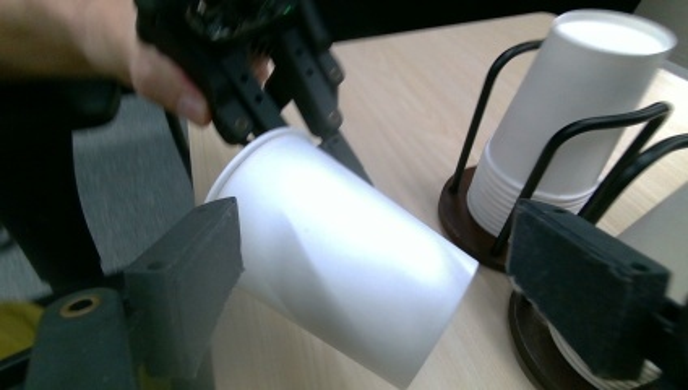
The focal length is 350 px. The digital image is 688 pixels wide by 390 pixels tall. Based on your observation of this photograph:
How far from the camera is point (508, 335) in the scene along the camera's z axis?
0.224 metres

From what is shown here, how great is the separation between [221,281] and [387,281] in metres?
0.056

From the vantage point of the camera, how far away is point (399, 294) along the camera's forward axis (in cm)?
12.2

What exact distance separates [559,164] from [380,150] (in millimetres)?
172

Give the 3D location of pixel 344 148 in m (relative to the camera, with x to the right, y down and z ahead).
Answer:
(0.001, -0.023, 0.178)

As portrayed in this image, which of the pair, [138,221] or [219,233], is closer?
[219,233]

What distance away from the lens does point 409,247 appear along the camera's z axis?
0.120 m

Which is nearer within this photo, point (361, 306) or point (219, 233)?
point (219, 233)

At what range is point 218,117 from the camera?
0.474 feet

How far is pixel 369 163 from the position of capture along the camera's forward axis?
33.8cm

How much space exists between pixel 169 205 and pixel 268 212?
3.735ft

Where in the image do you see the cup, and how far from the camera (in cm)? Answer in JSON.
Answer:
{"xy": [339, 244], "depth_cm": 11.6}

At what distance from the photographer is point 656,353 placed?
0.197 feet

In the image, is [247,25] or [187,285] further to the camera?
[247,25]

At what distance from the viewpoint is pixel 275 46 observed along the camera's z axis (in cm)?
16.6

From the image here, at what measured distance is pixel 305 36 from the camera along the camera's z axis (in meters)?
0.167

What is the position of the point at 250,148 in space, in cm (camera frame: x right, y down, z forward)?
(-3.5, -1.7, 13.2)

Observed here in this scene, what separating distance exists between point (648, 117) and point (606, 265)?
6.02 inches
